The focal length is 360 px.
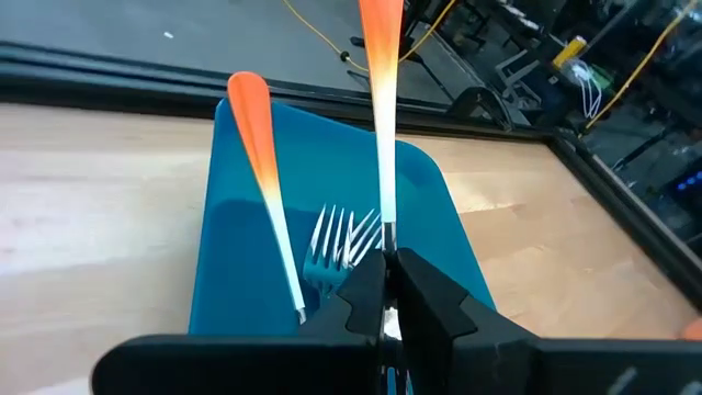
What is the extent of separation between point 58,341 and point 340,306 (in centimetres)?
13.2

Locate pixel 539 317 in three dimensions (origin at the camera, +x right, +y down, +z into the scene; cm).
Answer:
(14.5, 9.1, 27.7)

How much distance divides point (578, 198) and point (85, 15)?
6.487 feet

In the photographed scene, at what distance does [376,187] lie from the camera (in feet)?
0.744

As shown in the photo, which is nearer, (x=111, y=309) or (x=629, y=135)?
(x=111, y=309)

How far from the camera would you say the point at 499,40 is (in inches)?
130.52

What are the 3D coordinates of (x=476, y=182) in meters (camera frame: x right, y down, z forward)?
(0.127, -0.019, 0.368)

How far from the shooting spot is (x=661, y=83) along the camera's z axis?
8.654 feet

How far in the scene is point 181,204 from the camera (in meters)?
0.194

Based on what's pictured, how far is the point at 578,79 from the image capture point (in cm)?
167.2

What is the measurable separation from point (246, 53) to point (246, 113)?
2.000 m

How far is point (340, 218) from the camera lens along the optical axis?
9.32 inches

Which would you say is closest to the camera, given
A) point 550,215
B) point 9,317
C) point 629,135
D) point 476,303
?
point 476,303

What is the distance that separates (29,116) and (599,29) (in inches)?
139.52

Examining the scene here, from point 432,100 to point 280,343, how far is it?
280.5 centimetres

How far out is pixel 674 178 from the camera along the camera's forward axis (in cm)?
279.5

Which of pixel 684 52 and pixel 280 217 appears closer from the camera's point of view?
pixel 280 217

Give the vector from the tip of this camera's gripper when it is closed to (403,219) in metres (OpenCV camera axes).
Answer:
(0.021, -0.007, 0.115)

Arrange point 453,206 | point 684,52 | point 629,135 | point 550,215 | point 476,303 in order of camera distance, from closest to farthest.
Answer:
point 476,303, point 453,206, point 550,215, point 684,52, point 629,135

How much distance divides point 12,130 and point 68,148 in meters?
0.024

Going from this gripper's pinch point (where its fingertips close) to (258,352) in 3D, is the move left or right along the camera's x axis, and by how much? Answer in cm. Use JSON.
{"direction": "left", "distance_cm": 2.0}

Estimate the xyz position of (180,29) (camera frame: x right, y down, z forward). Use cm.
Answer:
(-88.7, -87.7, 179.3)

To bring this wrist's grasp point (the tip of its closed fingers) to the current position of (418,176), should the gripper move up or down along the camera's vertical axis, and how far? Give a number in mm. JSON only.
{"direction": "up", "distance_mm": 34}

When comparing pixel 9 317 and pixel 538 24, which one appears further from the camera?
pixel 538 24

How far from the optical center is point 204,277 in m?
0.170

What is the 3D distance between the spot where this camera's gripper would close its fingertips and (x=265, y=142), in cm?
8.7

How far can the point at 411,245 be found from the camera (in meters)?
0.214
